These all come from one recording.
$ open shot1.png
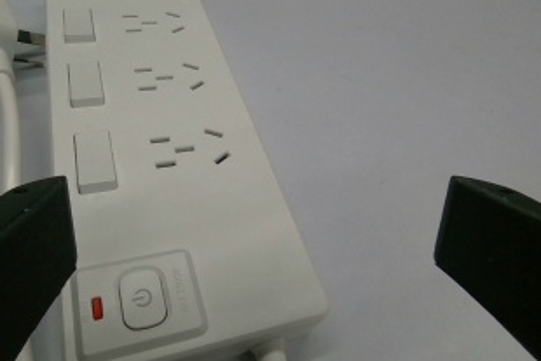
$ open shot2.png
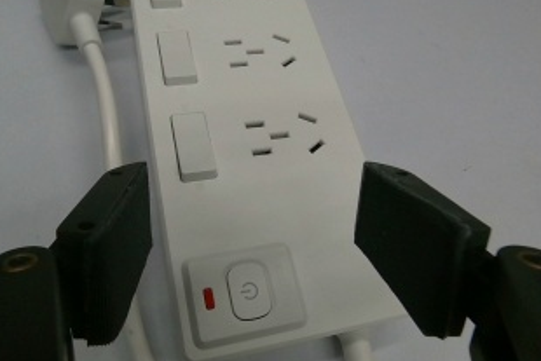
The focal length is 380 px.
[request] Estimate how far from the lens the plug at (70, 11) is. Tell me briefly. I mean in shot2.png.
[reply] 6.5 inches from the camera.
